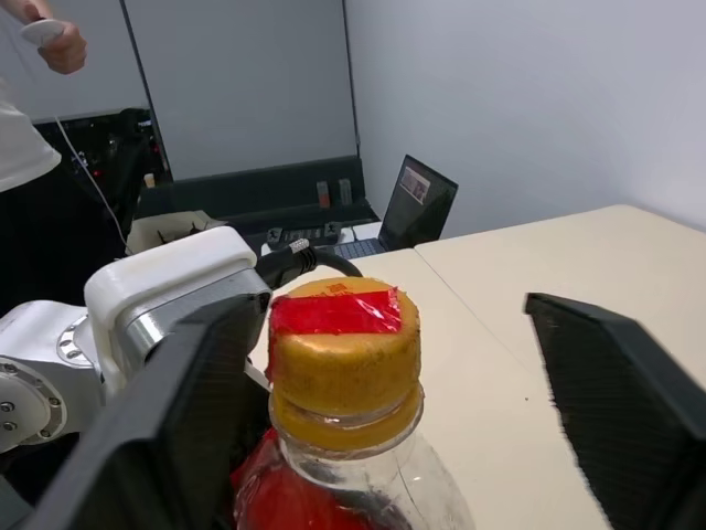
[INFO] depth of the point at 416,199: 95 centimetres
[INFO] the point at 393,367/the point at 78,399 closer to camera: The point at 393,367
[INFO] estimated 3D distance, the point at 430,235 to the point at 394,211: 18 centimetres
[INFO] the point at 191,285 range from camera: 12 centimetres
